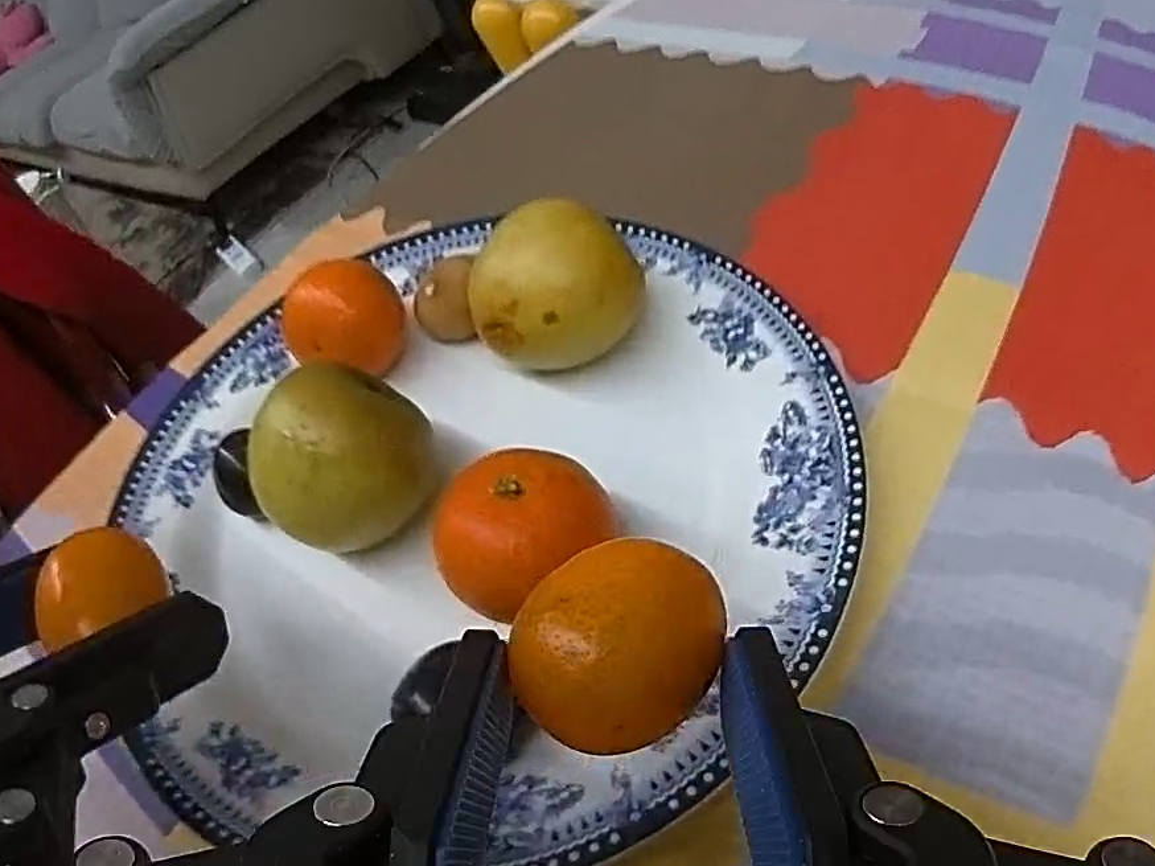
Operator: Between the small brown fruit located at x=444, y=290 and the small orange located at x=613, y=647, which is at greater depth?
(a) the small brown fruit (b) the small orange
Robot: a
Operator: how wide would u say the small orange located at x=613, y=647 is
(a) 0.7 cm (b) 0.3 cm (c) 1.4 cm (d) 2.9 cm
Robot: d
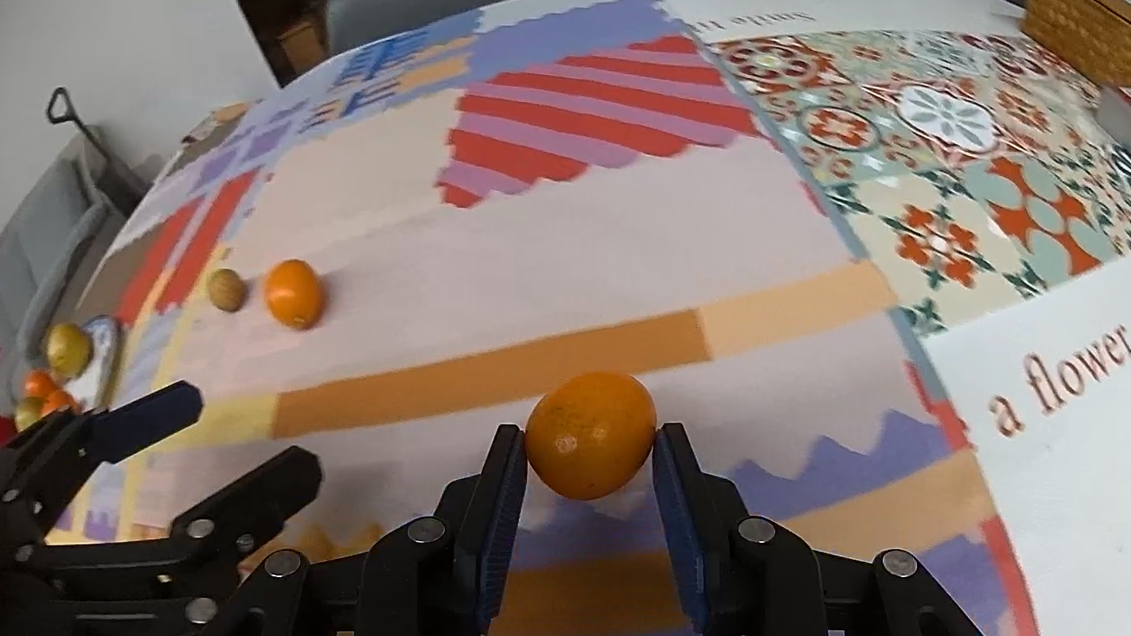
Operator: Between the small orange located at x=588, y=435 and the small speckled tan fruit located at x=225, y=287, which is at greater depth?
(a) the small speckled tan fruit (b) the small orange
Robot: a
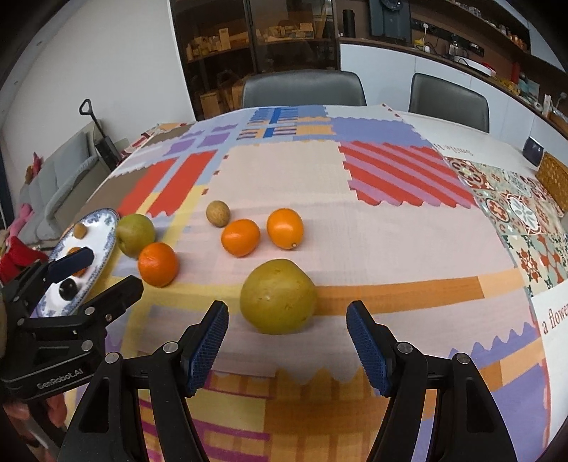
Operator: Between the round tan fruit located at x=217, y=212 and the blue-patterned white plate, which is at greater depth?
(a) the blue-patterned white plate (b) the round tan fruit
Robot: a
